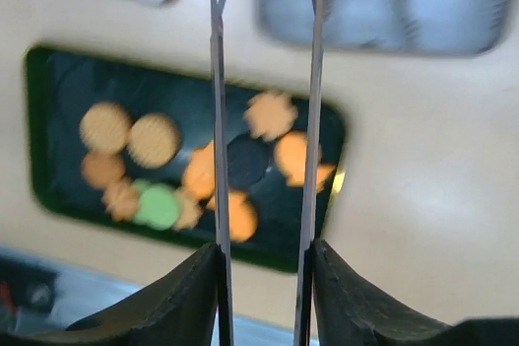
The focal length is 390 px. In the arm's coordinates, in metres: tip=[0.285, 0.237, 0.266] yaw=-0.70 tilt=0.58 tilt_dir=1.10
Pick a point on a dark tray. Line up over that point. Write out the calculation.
Dark tray: pixel (66, 81)
Spot straight below the gripper: (308, 149)
Gap right in the image ≈ -0.241 m
Gap up in the image ≈ 0.062 m
Image right, in the arm's axes = (cos(yaw), sin(yaw)) = (cos(-0.70), sin(-0.70)) = (0.765, -0.644)
Image up, in the arm's axes = (-sin(yaw), cos(yaw)) = (0.644, 0.765)
Move = gap right × image right + gap up × image up = -0.241 × (0.765, -0.644) + 0.062 × (0.644, 0.765) = (-0.144, 0.203) m
New position = tip + move = (0.285, 0.237) + (-0.144, 0.203) = (0.141, 0.440) m
Distance to move = √((-0.144)² + 0.203²) = 0.249 m
Lined up before the move (within 0.02 m)? 0.249 ≥ 0.02, so no
